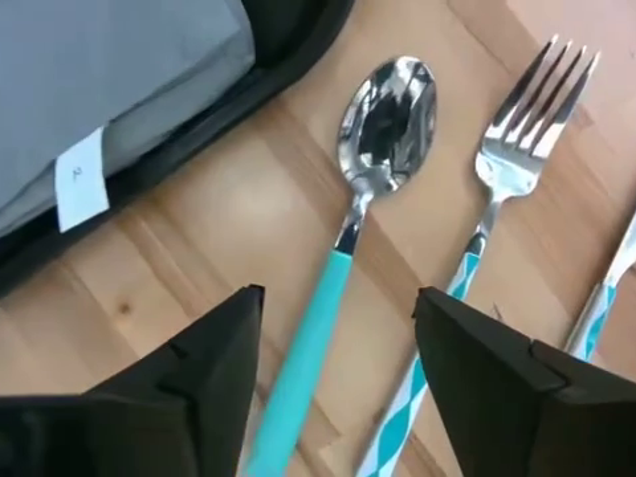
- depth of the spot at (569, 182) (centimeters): 19.4
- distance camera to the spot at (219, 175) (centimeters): 20.1
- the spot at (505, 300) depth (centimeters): 19.8
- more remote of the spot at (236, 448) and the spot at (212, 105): spot at (212, 105)
